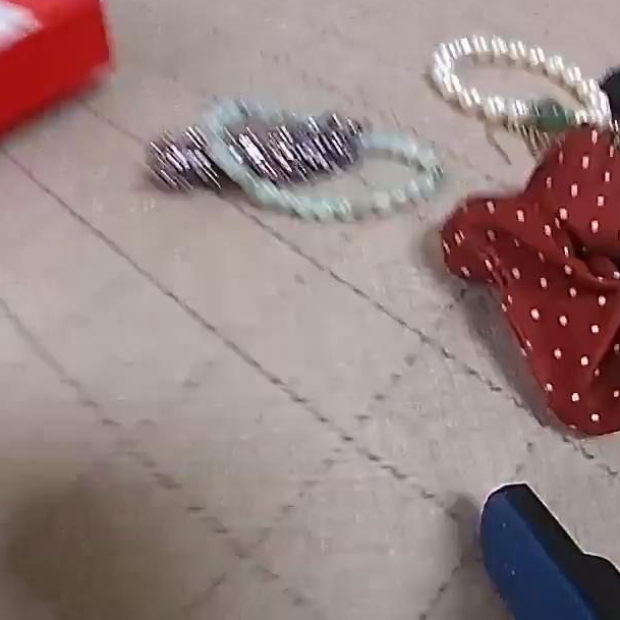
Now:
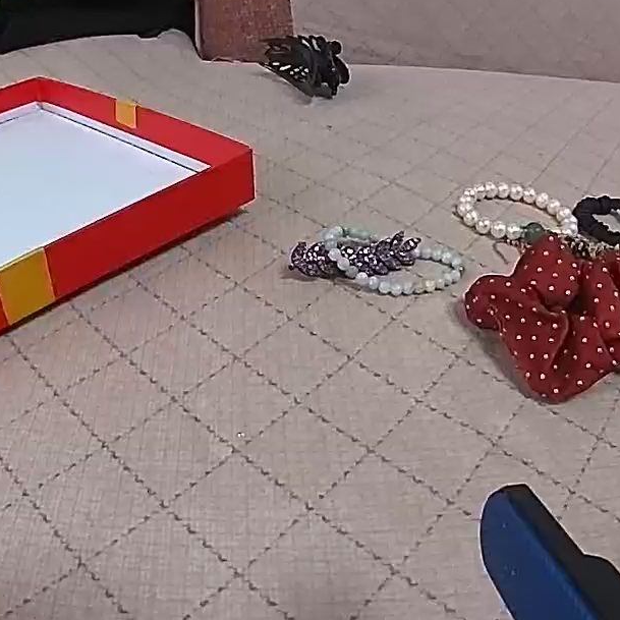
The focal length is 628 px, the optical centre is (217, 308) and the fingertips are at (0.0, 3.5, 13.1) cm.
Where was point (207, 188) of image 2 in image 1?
[37, 57]
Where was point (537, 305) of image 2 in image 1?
[569, 258]
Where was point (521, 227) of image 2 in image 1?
[530, 106]
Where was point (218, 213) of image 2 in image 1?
[51, 91]
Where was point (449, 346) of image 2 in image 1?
[411, 318]
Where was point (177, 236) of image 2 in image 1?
out of view
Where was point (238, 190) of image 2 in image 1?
[84, 56]
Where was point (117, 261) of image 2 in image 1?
out of view
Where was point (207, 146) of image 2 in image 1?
out of view
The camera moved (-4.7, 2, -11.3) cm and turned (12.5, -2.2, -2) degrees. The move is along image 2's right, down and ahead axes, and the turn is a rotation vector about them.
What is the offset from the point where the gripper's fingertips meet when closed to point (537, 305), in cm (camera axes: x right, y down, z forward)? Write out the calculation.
Same point in image 1: (569, 258)
Lens distortion: large, but it mostly cancels out here
With the camera's turn undone = (569, 258) rotated by (-12.5, 2.2, 2) degrees = (604, 409)
Shift in y = 409 − 305 = 104 px
Pixels from centre = 409 − 308 = 101 px
Depth = (focal length × move down − pixels from centre × move ahead) ÷ shift = (628 × 2 − 101 × (-11.3)) ÷ 104 = (1256 − (-1141.3)) ÷ 104 = 2397.3 ÷ 104 = 23.1 cm
Right of the camera ≈ 12.9 cm
Down from the camera ≈ -0.1 cm
From the fingertips = (right, down, depth) − fingertips = (12.9, -0.1, 23.1) − (0.0, 3.5, 13.1) = (12.9, -3.6, 10.0) cm
If I closed now, would that point be between the fingertips? no
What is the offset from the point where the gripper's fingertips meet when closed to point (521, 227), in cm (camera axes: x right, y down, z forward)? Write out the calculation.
Same point in image 1: (530, 106)
Lens distortion: too large to triangulate
Depth ≈ 31.4 cm
Right of the camera ≈ 16.7 cm
Down from the camera ≈ -4.5 cm
From the fingertips = (right, down, depth) − fingertips = (16.7, -4.5, 31.4) − (0.0, 3.5, 13.1) = (16.7, -8.0, 18.3) cm
If I closed now, would that point be between the fingertips? no
